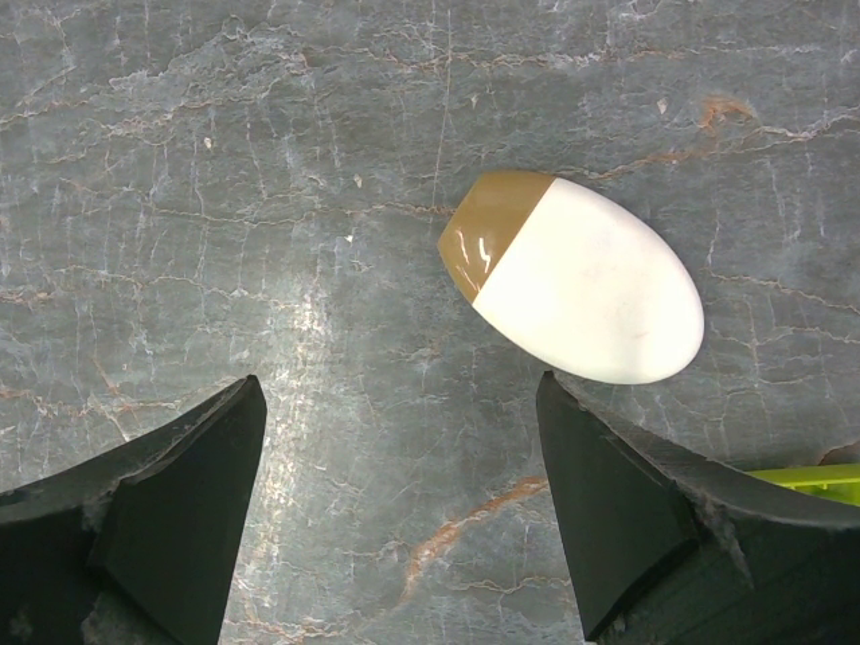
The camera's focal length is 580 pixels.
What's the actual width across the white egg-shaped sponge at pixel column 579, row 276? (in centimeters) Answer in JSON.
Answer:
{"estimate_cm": 6.1}
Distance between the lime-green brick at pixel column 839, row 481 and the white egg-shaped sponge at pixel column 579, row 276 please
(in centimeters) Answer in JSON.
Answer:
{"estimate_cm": 10.7}
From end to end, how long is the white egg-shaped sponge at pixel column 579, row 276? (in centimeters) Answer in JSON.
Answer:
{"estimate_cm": 10.0}
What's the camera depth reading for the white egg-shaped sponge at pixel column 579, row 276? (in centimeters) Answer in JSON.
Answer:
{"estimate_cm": 20.3}
